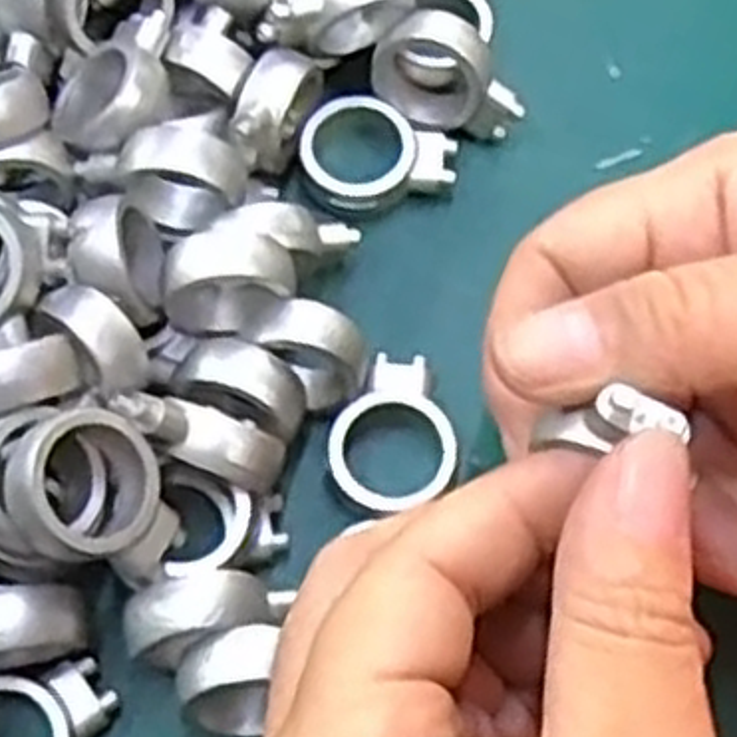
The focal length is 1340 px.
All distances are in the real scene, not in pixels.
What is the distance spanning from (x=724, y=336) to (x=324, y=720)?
0.268 ft

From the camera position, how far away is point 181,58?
0.283 meters

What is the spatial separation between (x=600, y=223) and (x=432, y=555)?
0.073 m

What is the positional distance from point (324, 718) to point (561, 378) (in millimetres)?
64

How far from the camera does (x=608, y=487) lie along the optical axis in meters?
0.193

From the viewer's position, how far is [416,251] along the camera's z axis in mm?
295

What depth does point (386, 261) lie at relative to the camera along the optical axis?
0.965 feet

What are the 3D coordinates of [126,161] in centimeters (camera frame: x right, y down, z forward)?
(-4.9, -4.1, 26.7)

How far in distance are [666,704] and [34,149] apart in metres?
0.162

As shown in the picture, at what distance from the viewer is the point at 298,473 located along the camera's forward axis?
0.903 ft

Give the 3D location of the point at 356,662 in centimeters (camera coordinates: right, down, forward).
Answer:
(-0.2, 3.9, 18.0)

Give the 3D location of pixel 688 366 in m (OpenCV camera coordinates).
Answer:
(0.048, 0.000, 0.202)

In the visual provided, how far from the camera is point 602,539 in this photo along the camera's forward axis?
0.625ft

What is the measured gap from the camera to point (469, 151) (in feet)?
0.992

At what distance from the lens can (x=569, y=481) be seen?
203 millimetres

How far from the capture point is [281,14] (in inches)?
10.95

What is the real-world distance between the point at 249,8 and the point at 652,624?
16.8cm
